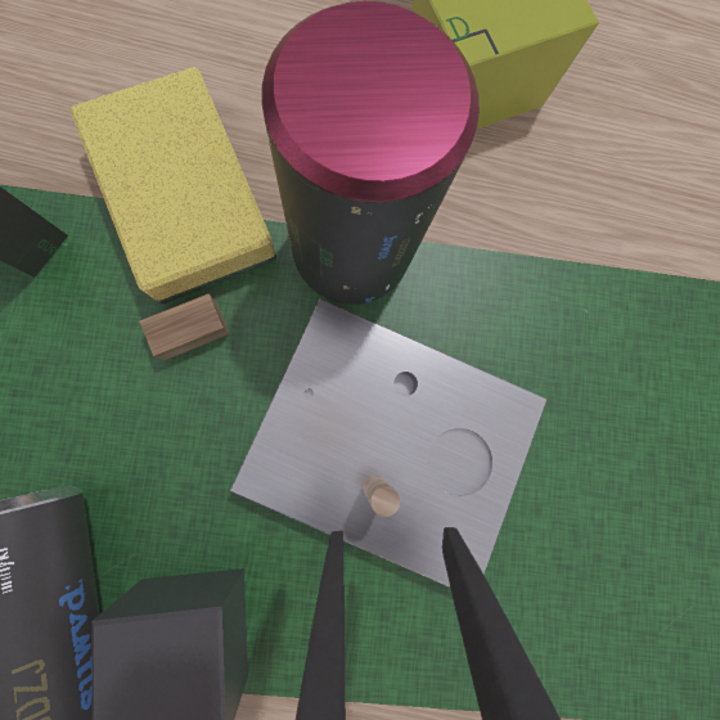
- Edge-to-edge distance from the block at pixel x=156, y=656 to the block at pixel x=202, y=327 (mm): 108
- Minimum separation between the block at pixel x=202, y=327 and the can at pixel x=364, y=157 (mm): 47
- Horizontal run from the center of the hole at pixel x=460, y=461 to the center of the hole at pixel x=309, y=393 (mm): 83
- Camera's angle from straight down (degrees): 9
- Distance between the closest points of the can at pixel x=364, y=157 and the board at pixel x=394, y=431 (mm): 4
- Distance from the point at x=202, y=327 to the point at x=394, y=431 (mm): 109
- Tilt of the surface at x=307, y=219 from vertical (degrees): 0
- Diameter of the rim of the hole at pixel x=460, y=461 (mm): 33
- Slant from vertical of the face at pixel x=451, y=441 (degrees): 90
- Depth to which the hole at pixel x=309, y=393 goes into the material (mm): 4
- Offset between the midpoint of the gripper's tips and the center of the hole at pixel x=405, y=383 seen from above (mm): 59
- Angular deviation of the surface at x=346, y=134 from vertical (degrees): 90
